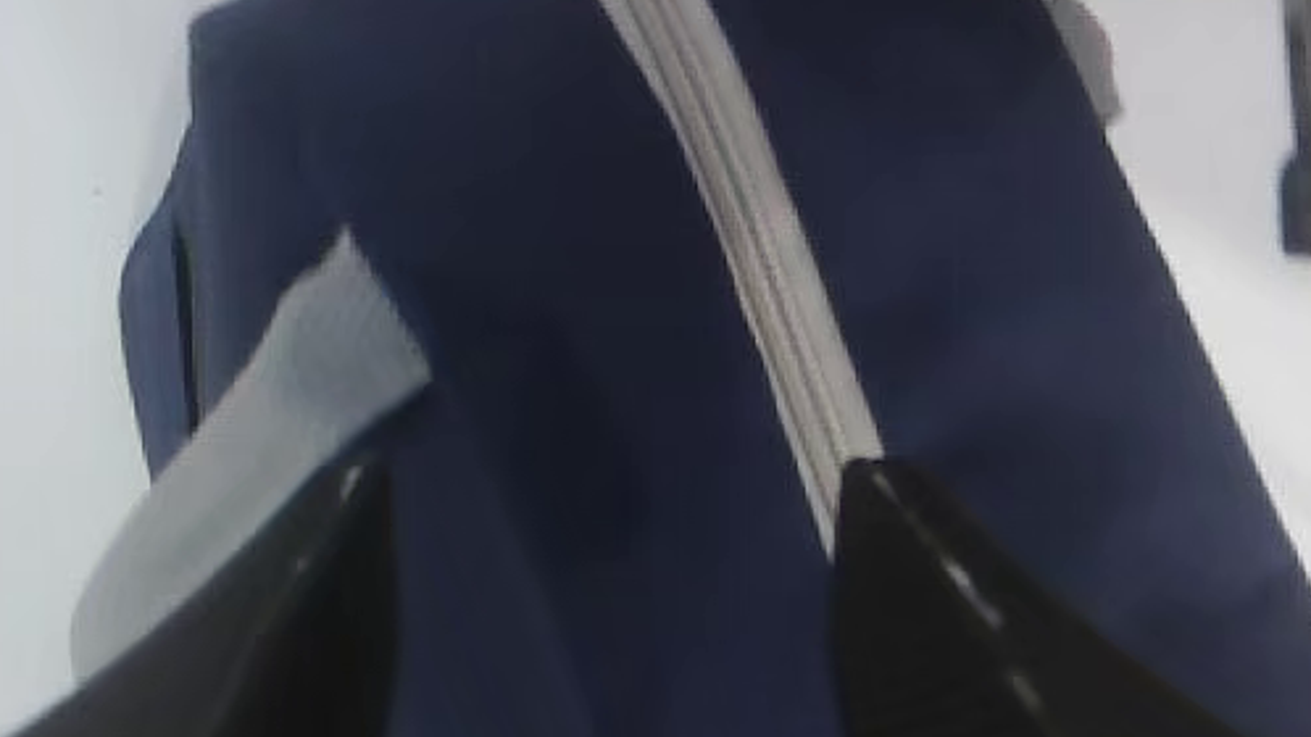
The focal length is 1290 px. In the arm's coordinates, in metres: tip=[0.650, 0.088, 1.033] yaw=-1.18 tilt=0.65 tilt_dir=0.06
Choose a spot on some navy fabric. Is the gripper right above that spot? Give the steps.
Navy fabric: at (540, 280)
Spot straight below the gripper: (584, 587)
Gap right in the picture ≈ -0.005 m
Gap up in the picture ≈ 0.032 m
Picture right, in the arm's axes = (cos(yaw), sin(yaw)) = (cos(-1.18), sin(-1.18)) = (0.381, -0.925)
Picture up, in the arm's axes = (-sin(yaw), cos(yaw)) = (0.925, 0.381)
Move = gap right × picture right + gap up × picture up = -0.005 × (0.381, -0.925) + 0.032 × (0.925, 0.381) = (0.028, 0.017) m
Target = tip + move = (0.650, 0.088) + (0.028, 0.017) = (0.678, 0.105) m
Distance to move = √(0.028² + 0.017²) = 0.033 m
Lined up (within 0.02 m)? 0.033 ≥ 0.02, so no
